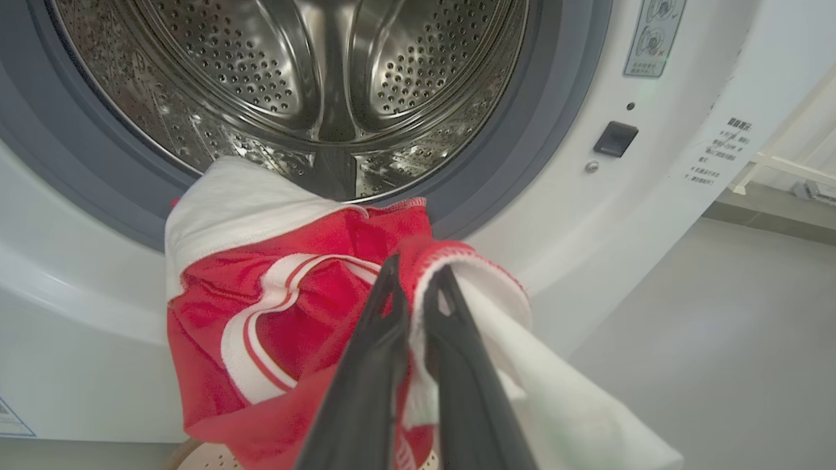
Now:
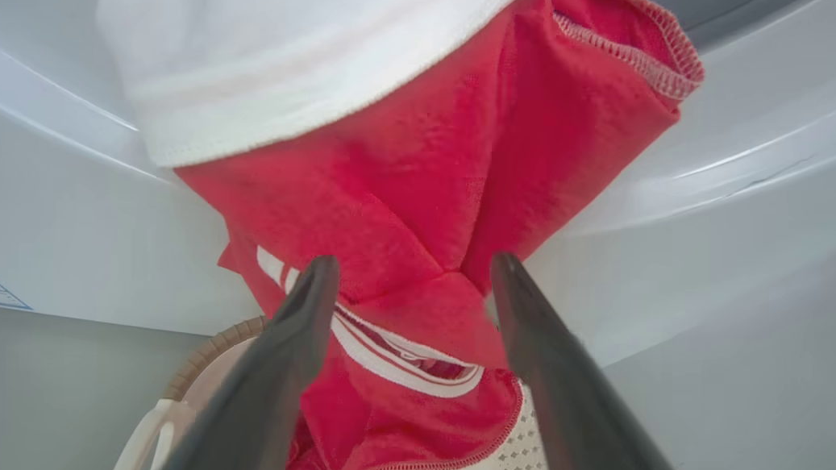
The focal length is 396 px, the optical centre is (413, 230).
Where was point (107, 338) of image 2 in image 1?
[98, 455]
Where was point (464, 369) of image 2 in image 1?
hidden
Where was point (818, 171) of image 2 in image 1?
[561, 288]
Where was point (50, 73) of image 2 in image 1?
[96, 282]
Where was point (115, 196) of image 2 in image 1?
[130, 349]
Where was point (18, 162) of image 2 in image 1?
[68, 335]
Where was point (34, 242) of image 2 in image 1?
[61, 384]
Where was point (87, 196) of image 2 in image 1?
[110, 351]
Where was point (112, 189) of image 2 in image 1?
[129, 345]
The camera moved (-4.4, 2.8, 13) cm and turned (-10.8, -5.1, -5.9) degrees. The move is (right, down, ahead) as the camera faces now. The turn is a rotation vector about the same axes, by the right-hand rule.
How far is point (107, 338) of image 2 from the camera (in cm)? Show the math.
In image 1: (98, 455)
Lens distortion: too large to triangulate
Depth ≈ 35.4 cm
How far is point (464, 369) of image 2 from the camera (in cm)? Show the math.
In image 1: hidden, so can't triangulate
Depth ≈ 21.5 cm
